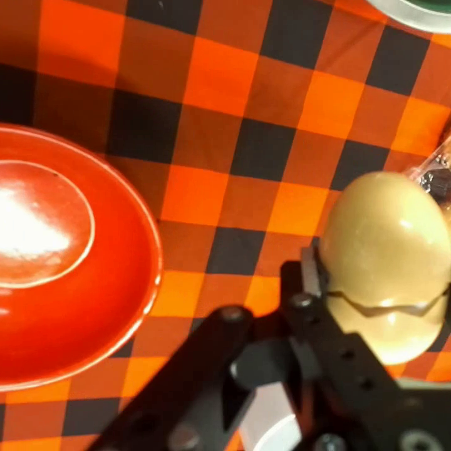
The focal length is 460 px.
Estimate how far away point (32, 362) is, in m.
0.280
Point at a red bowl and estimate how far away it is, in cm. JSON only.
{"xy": [127, 294], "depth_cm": 28.6}
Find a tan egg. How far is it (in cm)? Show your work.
Pixel: (387, 238)
Endpoints: (373, 172), (405, 362)
Apparent size = √((405 - 373)² + (362 - 172)²) = 193 px
Actual size ≈ 6.5 cm
Depth = focal length × actual size / apparent size = 460 × 6.5 / 193 = 15.5 cm
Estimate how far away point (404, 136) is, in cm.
35.6
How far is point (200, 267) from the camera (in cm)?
34.4
